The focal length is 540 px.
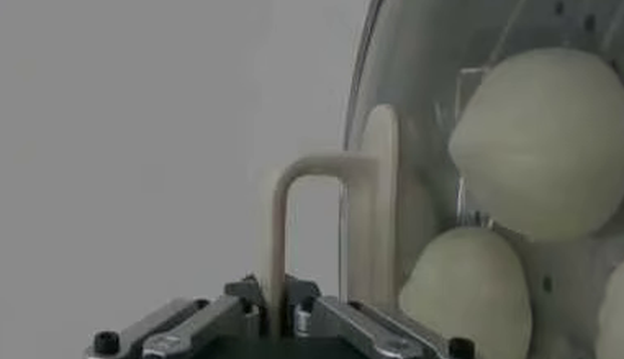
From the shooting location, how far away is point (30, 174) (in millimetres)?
464

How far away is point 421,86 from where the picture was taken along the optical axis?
294 mm

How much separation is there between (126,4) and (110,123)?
114 millimetres

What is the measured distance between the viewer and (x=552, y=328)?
26.0cm

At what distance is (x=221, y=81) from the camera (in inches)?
19.72

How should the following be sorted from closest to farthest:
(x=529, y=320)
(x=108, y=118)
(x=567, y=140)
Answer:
(x=567, y=140), (x=529, y=320), (x=108, y=118)

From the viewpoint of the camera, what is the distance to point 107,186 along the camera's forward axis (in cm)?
47.7

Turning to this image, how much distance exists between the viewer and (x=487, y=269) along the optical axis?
0.273 meters

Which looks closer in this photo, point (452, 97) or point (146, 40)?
point (452, 97)

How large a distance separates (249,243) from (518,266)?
27.6cm

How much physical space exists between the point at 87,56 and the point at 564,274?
0.419 metres

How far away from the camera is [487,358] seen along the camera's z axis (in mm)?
260

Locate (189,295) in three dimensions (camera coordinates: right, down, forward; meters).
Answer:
(-0.114, 0.106, 0.490)

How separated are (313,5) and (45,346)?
402 millimetres

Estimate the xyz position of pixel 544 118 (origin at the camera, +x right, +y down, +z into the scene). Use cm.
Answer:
(8.6, -2.3, 21.2)

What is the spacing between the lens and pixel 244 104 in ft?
1.656

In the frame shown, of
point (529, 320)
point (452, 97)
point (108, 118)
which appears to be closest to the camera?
point (529, 320)

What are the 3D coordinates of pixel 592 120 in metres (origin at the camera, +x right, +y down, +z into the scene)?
(0.102, -0.022, 0.210)

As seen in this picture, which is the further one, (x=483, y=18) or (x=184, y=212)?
(x=184, y=212)

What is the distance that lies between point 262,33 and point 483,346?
1.156ft

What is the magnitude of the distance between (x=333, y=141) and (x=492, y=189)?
299mm

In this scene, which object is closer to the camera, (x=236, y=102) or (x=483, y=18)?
(x=483, y=18)

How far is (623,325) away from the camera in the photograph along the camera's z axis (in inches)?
6.11
